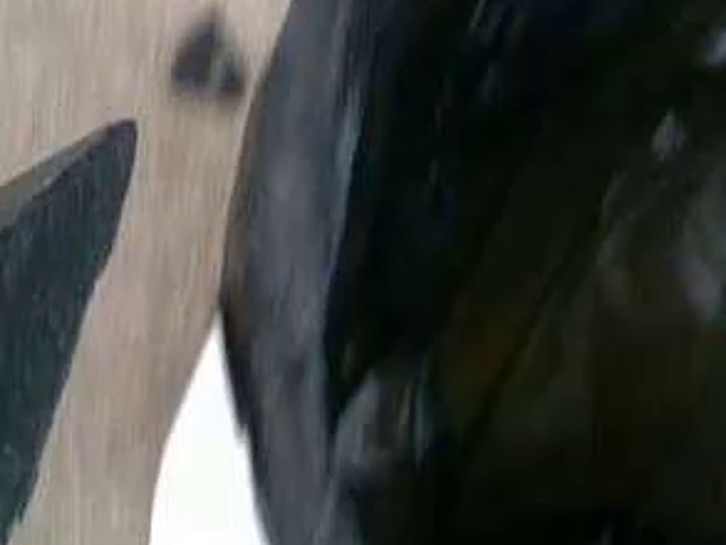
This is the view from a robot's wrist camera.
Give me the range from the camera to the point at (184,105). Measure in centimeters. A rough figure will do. 46
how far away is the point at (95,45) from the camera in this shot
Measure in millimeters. 445
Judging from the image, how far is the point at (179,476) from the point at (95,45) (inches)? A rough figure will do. 7
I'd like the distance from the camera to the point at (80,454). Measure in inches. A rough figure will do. 15
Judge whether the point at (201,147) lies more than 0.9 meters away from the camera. No
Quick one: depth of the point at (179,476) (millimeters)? 394
